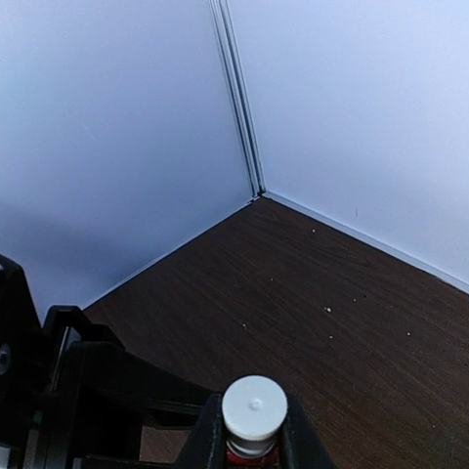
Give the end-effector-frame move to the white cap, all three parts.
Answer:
0.1 cm right / 2.3 cm up / 1.4 cm back.
